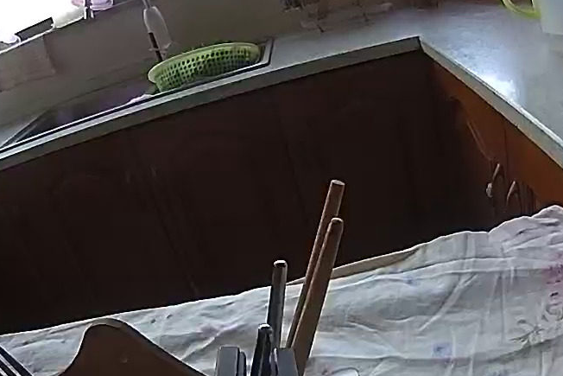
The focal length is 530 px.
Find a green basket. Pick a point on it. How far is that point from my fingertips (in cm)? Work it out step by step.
Where the fingertips would meet: pixel (252, 370), depth ≈ 12.9 cm
Green basket: pixel (205, 62), depth ≈ 116.5 cm
Ahead = object depth − fingertip depth = 116.5 − 12.9 = 103.6 cm
Right of the fingertips ≈ -9.7 cm
Down from the fingertips ≈ -40.1 cm
Straight-line distance = √(ahead² + right² + down²) = √(103.6² + (-9.7)² + (-40.1)²) = 111.5 cm
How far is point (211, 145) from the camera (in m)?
1.151
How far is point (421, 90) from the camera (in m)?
1.042
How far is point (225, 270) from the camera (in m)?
1.282
